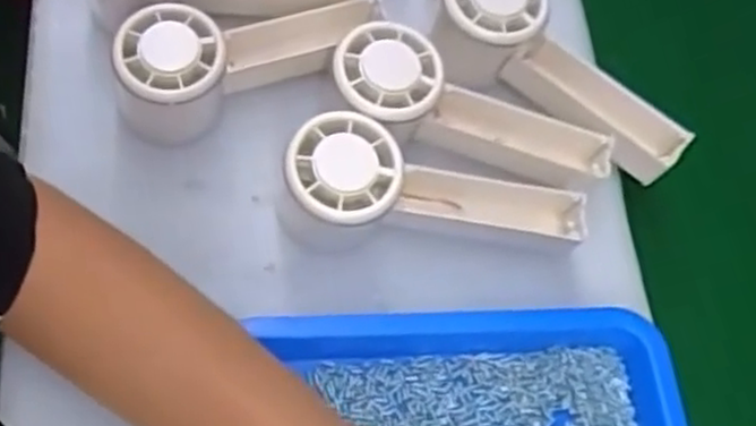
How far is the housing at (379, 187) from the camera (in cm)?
42.4
